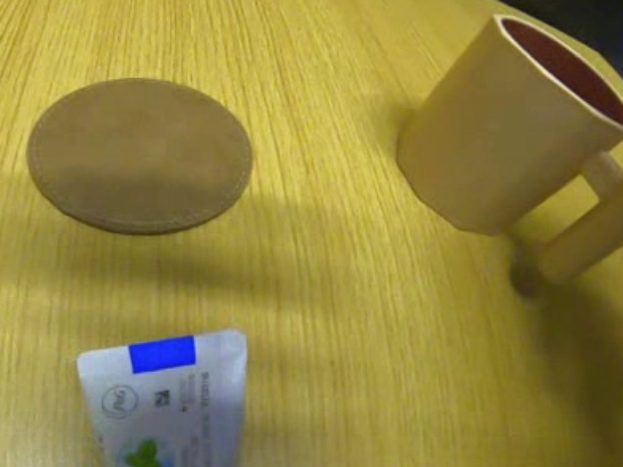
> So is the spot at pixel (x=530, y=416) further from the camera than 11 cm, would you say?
yep
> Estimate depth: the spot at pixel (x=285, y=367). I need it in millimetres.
around 180 mm
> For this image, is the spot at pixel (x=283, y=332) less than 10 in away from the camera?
yep
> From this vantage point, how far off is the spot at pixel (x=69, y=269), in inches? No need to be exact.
around 7 in
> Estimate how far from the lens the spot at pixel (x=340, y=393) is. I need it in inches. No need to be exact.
around 7 in
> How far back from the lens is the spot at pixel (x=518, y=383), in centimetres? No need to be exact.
around 22 cm
